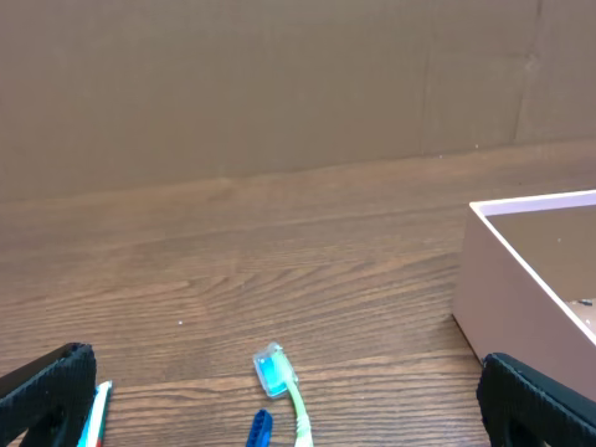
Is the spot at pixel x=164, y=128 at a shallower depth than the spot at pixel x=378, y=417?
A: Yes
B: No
B
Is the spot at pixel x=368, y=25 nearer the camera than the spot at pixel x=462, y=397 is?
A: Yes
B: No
B
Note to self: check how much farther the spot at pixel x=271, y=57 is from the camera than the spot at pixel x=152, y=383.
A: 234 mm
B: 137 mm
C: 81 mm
A
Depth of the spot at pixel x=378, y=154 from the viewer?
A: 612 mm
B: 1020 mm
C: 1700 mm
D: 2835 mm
A
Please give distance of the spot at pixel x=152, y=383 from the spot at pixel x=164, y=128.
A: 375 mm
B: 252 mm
A
